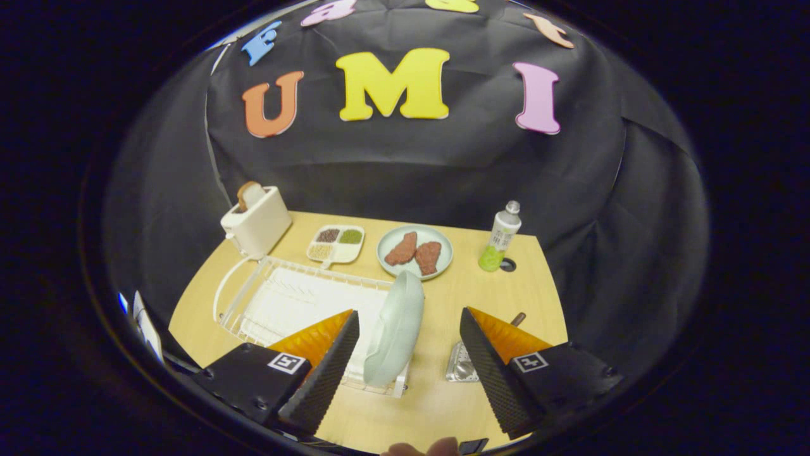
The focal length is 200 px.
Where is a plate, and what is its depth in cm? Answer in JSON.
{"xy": [428, 235], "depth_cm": 61.5}
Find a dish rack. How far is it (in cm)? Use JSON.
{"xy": [291, 295], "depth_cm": 41.6}
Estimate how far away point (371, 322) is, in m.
0.381
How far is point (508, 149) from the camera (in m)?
0.566
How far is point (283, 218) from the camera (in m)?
0.594
